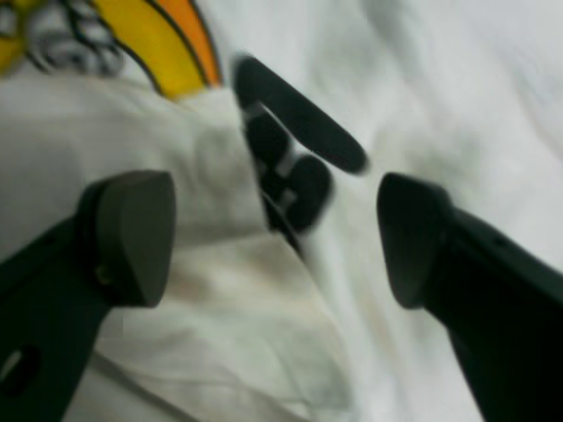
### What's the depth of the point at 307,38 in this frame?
0.184 m

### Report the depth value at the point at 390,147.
0.189 m

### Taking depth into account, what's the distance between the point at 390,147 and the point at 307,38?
0.079 m

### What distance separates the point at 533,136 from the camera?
0.200 m

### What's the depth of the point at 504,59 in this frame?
0.197 m

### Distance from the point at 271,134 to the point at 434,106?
0.096 m

